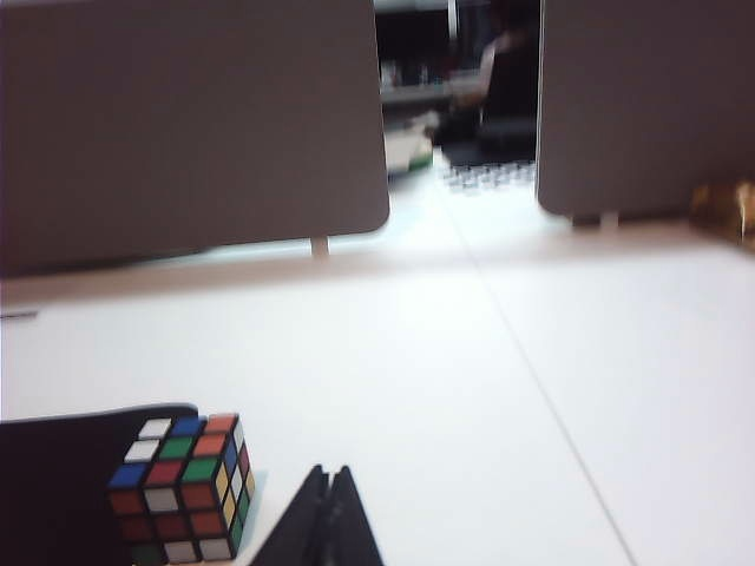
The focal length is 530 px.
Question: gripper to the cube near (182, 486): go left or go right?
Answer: left

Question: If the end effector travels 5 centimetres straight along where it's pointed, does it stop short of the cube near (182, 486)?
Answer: yes

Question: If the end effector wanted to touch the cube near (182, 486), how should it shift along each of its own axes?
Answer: 9.6 centimetres left, 15.1 centimetres down, 11.5 centimetres forward

